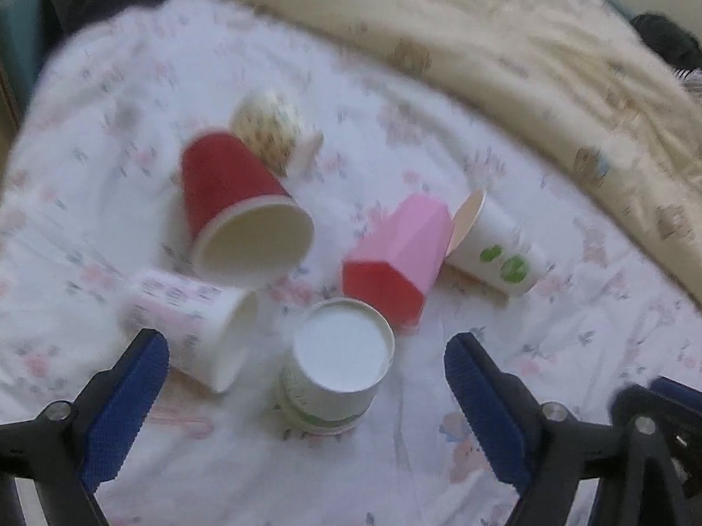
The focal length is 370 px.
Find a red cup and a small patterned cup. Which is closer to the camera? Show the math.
Red cup: pixel (238, 209), depth ≈ 21.5 cm
Small patterned cup: pixel (274, 129), depth ≈ 32.2 cm
Comparison: 21.5 < 32.2
Closer: red cup
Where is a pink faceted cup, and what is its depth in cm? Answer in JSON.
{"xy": [397, 263], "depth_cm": 22.9}
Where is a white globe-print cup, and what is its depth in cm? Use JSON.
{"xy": [499, 251], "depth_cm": 26.0}
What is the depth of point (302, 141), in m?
0.320
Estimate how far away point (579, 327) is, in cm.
26.7
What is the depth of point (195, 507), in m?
0.171
